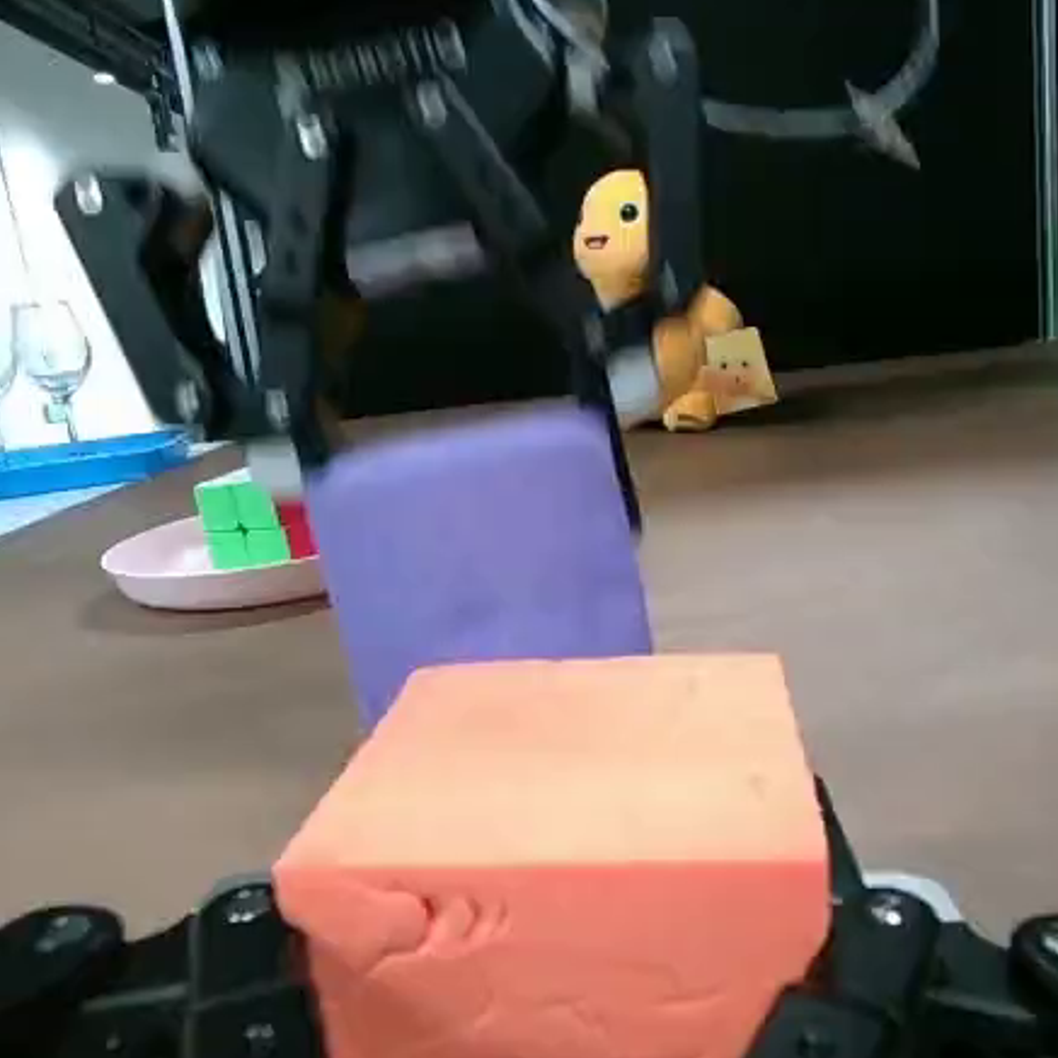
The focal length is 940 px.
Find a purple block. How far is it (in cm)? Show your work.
Pixel: (473, 541)
Opposite edges: (332, 596), (626, 517)
Size in pixels = sqrt((626 - 332)^2 + (596 - 517)^2) = 304 px
Real size: about 6.2 cm
Depth = focal length * real size / size in pixels = 940 * 6.2 / 304 = 19.2 cm
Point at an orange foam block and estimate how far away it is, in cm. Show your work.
Pixel: (560, 872)
Opposite edges: (277, 864), (826, 864)
Size in pixels = 826 - 277 = 549 px
Real size: about 5.9 cm
Depth = focal length * real size / size in pixels = 940 * 5.9 / 549 = 10.1 cm
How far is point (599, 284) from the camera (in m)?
0.847
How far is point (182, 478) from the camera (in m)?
0.906
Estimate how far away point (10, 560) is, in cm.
61.3
